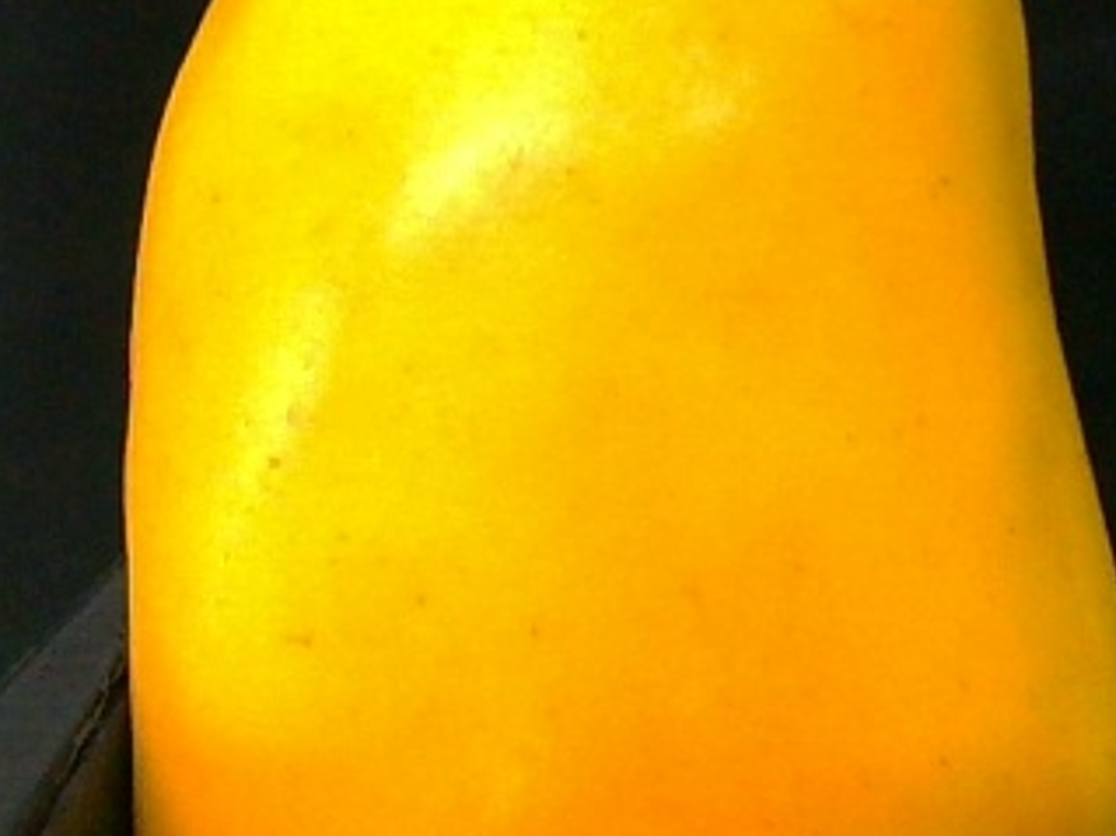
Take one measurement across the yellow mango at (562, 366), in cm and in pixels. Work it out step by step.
True size ≈ 5.0 cm
Endpoints: (132, 380), (1059, 350)
Apparent size = sqrt((1059 - 132)^2 + (380 - 350)^2) = 927 px
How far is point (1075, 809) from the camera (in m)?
0.07
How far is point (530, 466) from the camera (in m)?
0.07
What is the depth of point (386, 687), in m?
0.07
